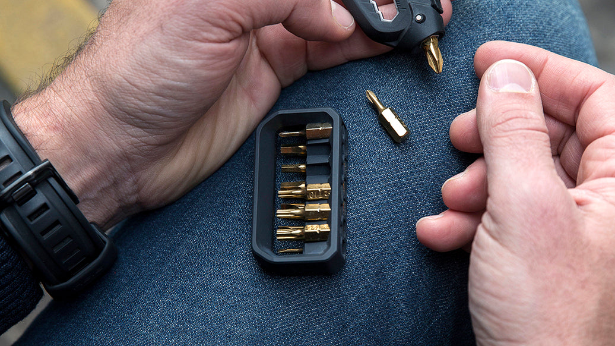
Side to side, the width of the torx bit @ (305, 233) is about 0.7 centimeters.
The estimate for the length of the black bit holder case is 7.2 centimeters.
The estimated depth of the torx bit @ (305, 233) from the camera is 40.7 centimeters.
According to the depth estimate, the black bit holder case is 42.2 centimeters from the camera.
